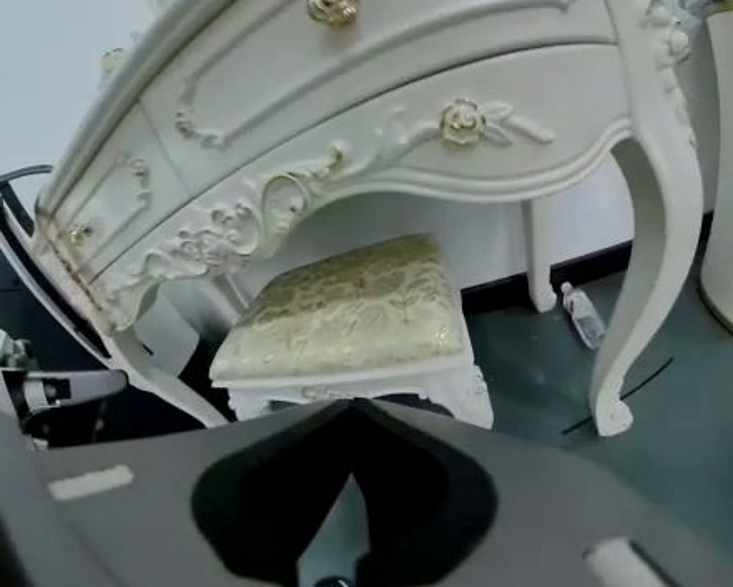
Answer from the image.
> What is the true 3D distance from the spot at (265, 128) to the spot at (331, 55)? Measure in centimetres.
approx. 7.4 cm
> If you measured straight from the spot at (170, 261) to the spot at (230, 187) with a ruler, what would you get? Measure in centimetres.
approx. 13.9 cm
> please estimate depth for the spot at (170, 261)
Measure in centimetres.
approx. 25.2 cm
> Depth of the spot at (265, 128) from the viewer? Measure in centimetres.
approx. 16.3 cm
> How far back from the lens is the spot at (135, 335)? Measure in centimetres.
approx. 44.0 cm
> Checking: how far is the spot at (230, 187) from my camera right now? Measure in centimetres.
approx. 19.7 cm
